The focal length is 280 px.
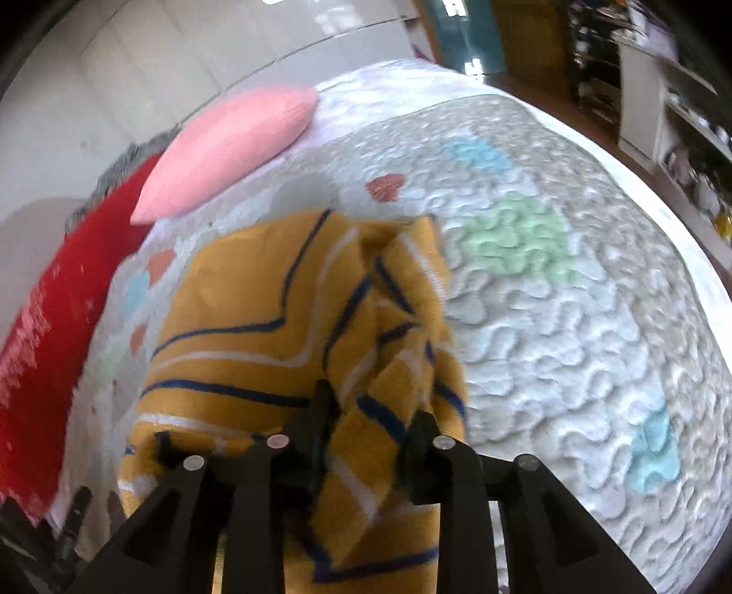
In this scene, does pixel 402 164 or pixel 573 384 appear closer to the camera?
pixel 573 384

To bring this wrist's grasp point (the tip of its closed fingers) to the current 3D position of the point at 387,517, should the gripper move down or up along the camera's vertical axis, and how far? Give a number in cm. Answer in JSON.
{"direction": "down", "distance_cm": 3.7}

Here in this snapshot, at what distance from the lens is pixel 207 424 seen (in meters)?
0.110

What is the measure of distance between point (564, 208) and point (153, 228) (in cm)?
90.2

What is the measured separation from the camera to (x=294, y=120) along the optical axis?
0.421m

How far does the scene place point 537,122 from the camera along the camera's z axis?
0.243 metres

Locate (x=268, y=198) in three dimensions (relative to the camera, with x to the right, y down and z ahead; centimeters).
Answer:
(-12.4, -14.9, 34.2)

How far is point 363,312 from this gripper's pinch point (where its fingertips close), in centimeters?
3.6

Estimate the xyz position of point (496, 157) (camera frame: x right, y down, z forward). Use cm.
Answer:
(13.5, -15.2, 22.8)

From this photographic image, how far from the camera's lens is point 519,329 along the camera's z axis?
143 mm

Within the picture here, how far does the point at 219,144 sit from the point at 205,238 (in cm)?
20.1

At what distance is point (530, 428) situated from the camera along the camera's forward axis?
113mm

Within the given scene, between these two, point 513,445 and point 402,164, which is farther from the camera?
point 402,164

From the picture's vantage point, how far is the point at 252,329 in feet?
0.473

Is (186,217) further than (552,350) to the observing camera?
Yes

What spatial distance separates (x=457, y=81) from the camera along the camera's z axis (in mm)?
410

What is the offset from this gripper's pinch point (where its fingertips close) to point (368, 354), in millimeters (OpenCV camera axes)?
(2, -18, -15)

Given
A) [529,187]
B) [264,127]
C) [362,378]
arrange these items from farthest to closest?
[264,127]
[529,187]
[362,378]

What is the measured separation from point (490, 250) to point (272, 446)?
0.578ft

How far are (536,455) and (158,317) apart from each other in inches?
16.19

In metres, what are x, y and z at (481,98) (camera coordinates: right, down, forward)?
(0.186, -0.327, 0.312)

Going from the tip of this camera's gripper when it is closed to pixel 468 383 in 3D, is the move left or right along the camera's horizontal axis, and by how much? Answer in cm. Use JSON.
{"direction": "right", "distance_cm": 5.7}

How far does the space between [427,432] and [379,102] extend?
554 mm

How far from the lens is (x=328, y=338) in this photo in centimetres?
12.5

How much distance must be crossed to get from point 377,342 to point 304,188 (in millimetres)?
271

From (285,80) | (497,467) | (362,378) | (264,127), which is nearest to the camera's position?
(497,467)

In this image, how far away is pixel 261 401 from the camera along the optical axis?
0.389 feet
